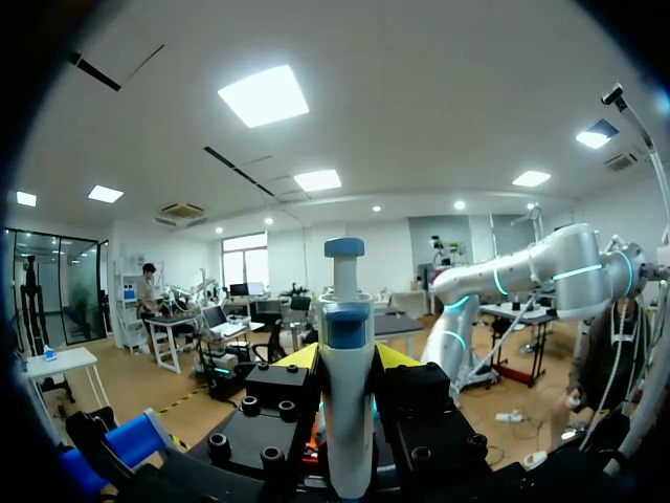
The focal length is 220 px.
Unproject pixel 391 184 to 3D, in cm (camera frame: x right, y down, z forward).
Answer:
(75.6, -131.6, 356.2)

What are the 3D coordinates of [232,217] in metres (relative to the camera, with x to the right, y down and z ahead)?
(-2.262, -0.903, 3.972)

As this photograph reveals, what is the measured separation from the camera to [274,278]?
5.46 meters

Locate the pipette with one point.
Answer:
(348, 399)

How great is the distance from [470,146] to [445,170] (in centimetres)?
75.7

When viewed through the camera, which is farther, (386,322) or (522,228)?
(522,228)

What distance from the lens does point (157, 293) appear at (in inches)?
135.53

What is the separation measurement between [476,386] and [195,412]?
2.82 metres

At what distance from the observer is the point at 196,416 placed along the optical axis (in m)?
1.33

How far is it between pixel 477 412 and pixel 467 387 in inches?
18.58

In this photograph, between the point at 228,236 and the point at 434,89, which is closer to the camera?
the point at 434,89

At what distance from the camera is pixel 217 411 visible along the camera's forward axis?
1.51m

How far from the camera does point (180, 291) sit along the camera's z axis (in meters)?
2.23

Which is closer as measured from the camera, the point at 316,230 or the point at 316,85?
the point at 316,85

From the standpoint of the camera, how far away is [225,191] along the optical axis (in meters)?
2.96

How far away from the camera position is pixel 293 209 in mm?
4172

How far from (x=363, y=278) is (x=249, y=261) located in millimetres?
3036

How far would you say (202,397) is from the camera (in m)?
1.70
